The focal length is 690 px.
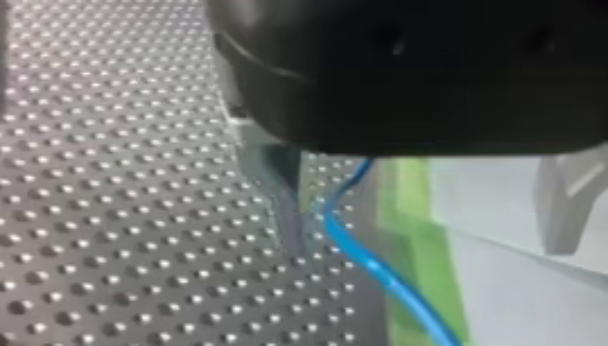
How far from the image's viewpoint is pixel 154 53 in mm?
559

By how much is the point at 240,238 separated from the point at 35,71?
19.5 centimetres

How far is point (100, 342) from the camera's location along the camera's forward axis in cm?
30.8

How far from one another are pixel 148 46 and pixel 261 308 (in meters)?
0.289

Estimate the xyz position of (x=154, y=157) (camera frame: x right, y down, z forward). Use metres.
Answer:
(-0.092, -0.009, 0.439)

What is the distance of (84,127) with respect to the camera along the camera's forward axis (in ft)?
1.455

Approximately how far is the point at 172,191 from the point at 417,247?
0.516ft

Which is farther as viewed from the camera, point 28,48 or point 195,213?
point 28,48

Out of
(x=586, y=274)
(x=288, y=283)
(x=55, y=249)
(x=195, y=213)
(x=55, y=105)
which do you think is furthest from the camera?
(x=586, y=274)

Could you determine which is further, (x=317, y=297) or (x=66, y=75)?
(x=66, y=75)

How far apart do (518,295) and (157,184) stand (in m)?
0.238

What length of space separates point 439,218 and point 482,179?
100mm

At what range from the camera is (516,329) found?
1.318ft

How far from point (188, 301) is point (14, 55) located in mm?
245

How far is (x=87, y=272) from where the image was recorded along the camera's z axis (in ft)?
1.119

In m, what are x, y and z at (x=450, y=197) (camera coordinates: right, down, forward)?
(0.111, 0.019, 0.513)

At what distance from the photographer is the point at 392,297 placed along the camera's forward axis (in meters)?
0.391

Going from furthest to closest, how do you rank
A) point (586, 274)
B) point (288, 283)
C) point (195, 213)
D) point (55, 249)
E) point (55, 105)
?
point (586, 274) > point (55, 105) > point (195, 213) > point (288, 283) > point (55, 249)

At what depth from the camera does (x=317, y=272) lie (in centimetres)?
39.1

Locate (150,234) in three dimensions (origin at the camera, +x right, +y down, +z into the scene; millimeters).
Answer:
(-82, 33, 377)

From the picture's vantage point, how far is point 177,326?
1.078 ft

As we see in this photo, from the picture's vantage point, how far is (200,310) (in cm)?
34.1

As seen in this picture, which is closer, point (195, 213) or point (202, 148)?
point (195, 213)
